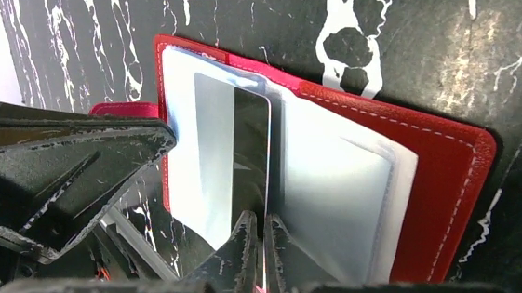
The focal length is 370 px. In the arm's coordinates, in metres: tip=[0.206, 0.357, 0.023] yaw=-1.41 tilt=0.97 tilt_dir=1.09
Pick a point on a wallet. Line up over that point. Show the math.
Wallet: pixel (454, 151)
Where the gripper would land: (262, 223)
Offset right in the picture: about 0.066 m
Offset up in the picture: about 0.044 m
Picture right, in the arm's axes = (cos(yaw), sin(yaw)) = (cos(-1.41), sin(-1.41)) = (0.160, -0.987)
Picture up, in the arm's axes = (-sin(yaw), cos(yaw)) = (0.987, 0.160)
Move = offset right * picture right + offset up * picture up = 0.066 * (0.160, -0.987) + 0.044 * (0.987, 0.160) = (0.054, -0.058) m
Target = tip + move = (0.206, 0.357) + (0.054, -0.058) = (0.260, 0.299) m
Distance to move = sqrt(0.054^2 + (-0.058)^2) = 0.079 m
Lined up before the move (within 0.02 m)? 0.079 >= 0.02, so no
